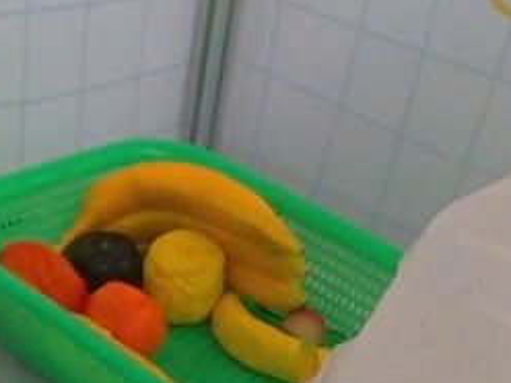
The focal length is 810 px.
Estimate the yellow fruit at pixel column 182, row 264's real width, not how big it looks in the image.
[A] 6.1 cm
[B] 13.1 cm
A

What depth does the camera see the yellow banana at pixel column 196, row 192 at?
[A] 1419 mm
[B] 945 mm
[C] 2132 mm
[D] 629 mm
D

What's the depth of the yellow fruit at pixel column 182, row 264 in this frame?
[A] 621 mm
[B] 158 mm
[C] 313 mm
A

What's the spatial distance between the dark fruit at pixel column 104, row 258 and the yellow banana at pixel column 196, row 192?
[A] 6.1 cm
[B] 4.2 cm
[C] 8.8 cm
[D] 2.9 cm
C

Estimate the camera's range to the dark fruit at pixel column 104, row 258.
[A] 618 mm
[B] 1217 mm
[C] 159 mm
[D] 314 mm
A

